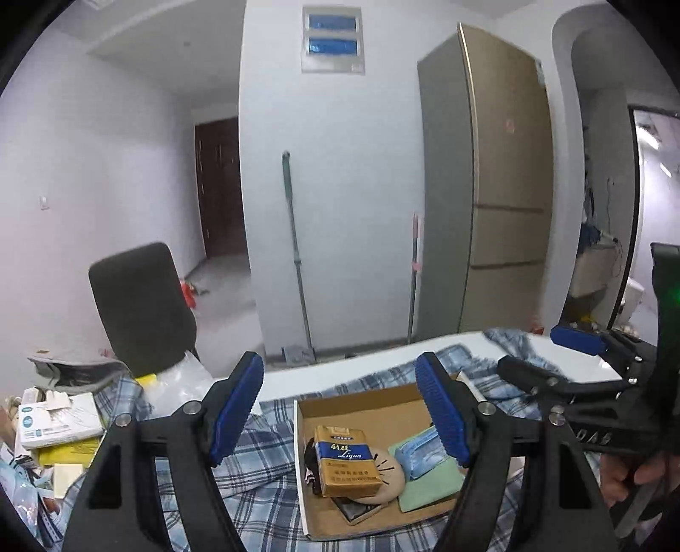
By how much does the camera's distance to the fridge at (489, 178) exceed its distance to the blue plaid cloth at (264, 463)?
Approx. 58.2 centimetres
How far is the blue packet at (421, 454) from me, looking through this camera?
Approx. 21.9 centimetres
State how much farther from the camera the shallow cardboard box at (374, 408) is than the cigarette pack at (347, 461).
Approx. 13.0 centimetres
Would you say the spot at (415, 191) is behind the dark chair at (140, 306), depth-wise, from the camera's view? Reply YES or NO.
YES
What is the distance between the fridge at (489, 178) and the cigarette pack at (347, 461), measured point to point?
Approx. 102.3 centimetres
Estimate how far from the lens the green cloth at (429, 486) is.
Approx. 19.9 centimetres
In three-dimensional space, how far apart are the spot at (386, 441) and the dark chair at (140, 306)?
Approx. 89.5 centimetres
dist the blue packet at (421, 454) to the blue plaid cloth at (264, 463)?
Approx. 17.7 centimetres
